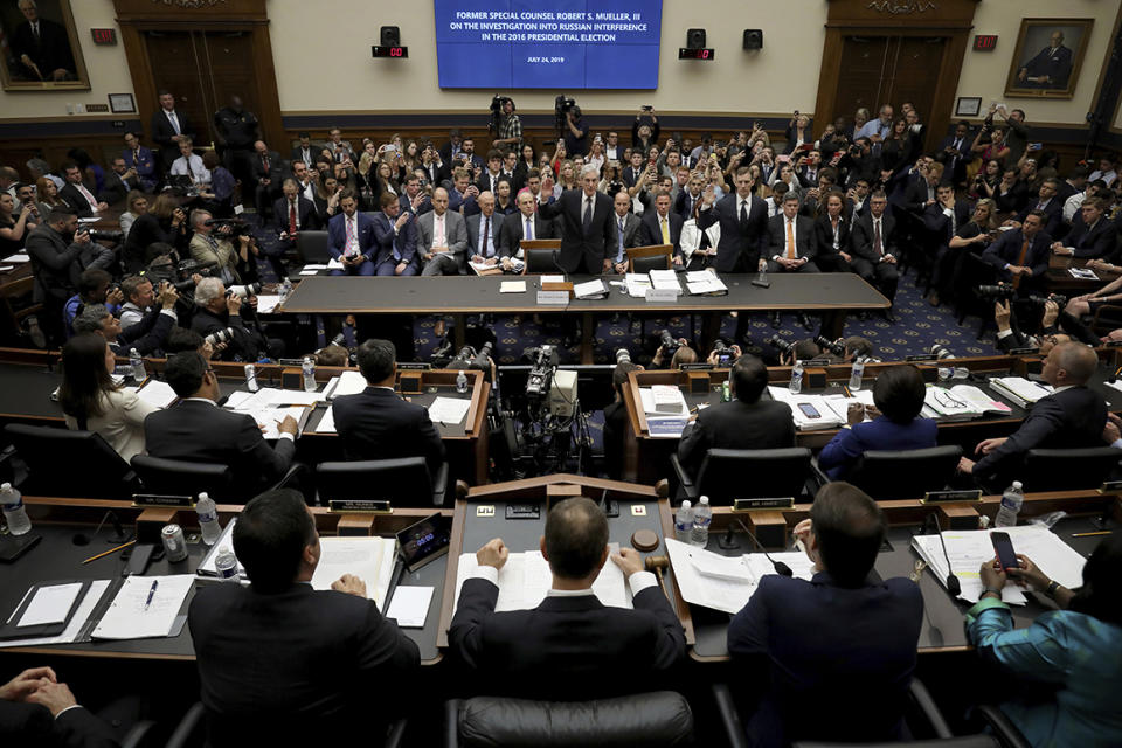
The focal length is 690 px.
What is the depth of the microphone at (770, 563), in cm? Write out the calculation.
Edges: (781, 517), (780, 575)
True size across the view: about 21.1 cm
Size in pixels = sqrt((781 - 780)^2 + (575 - 517)^2) = 58 px
Depth = focal length * true size / size in pixels = 690 * 21.1 / 58 = 251.0 cm
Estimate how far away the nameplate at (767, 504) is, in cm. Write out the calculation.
Edges: (733, 505), (794, 503)
True size across the view: about 25.4 cm
Size in pixels = sqrt((794 - 733)^2 + (505 - 503)^2) = 61 px
Depth = focal length * true size / size in pixels = 690 * 25.4 / 61 = 287.3 cm
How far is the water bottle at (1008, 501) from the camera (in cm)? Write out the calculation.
Edges: (1017, 480), (1003, 527)
True size across the view: about 20.4 cm
Size in pixels = sqrt((1017 - 1003)^2 + (527 - 480)^2) = 49 px
Depth = focal length * true size / size in pixels = 690 * 20.4 / 49 = 287.3 cm
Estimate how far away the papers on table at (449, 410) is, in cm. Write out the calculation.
Edges: (427, 410), (468, 410)
True size across the view: about 24.6 cm
Size in pixels = 468 - 427 = 41 px
Depth = focal length * true size / size in pixels = 690 * 24.6 / 41 = 414.0 cm
